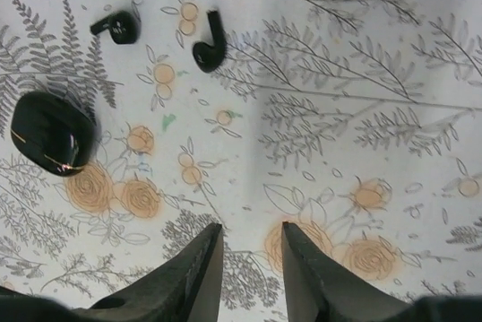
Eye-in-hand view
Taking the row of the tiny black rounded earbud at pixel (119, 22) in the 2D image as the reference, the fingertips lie below it.
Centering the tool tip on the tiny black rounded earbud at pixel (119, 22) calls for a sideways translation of 7.1 cm left.
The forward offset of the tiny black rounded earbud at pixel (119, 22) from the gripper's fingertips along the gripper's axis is 11.8 cm.
